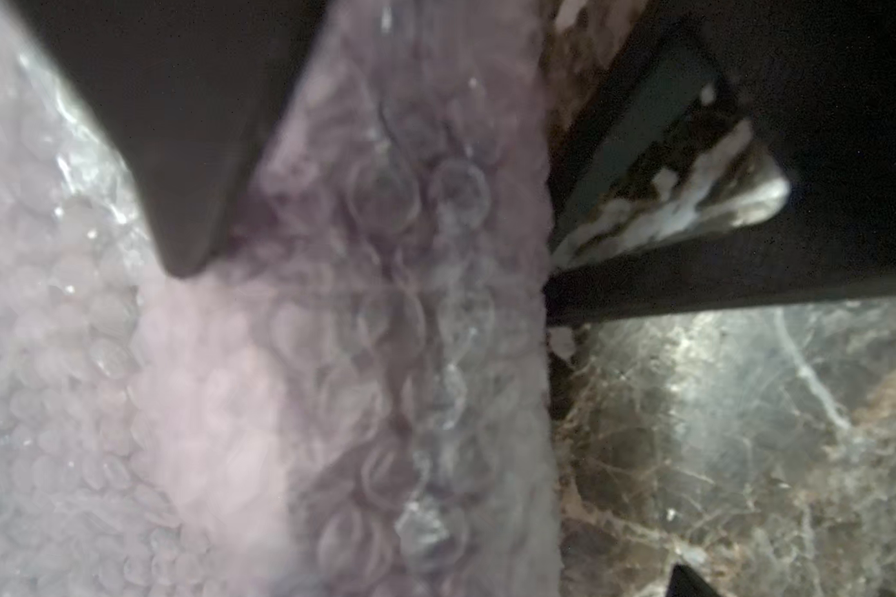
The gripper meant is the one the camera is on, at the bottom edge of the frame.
Prompt: Break down the path from the hand to the bubble wrap at pixel x=75, y=588 into its three gripper-frame parts. Measure in mm.
Response: Head 137 mm to the left, 48 mm down and 33 mm forward.

